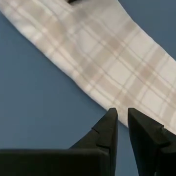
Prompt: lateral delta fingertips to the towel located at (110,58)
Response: 0.4cm to the left.

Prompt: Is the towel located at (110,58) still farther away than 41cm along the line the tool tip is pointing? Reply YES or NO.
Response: NO.

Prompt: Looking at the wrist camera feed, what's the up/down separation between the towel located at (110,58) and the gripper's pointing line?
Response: 1.0cm up.

